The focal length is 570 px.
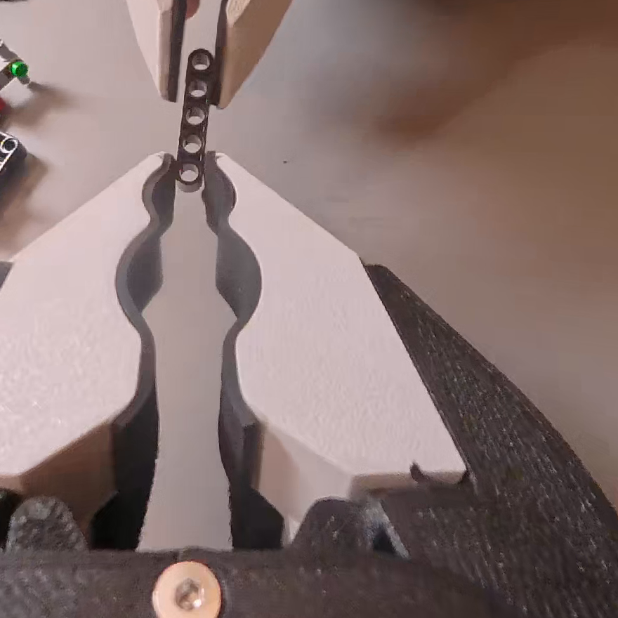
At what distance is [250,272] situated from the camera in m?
0.10

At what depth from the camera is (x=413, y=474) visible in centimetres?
7.3

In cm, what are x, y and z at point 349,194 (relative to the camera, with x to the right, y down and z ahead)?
(1.3, -4.3, 21.0)

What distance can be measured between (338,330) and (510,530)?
3.1cm

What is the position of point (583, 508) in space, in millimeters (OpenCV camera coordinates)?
(28, 20, 73)

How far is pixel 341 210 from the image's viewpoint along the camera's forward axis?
0.684 feet

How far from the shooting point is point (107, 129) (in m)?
0.21

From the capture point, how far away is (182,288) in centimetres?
19.9

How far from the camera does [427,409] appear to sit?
0.08 meters

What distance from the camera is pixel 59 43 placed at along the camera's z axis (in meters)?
0.22

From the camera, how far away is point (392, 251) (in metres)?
0.21

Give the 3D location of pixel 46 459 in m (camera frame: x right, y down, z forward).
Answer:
(-0.031, 0.017, 0.064)

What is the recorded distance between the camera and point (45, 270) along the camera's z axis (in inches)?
3.44
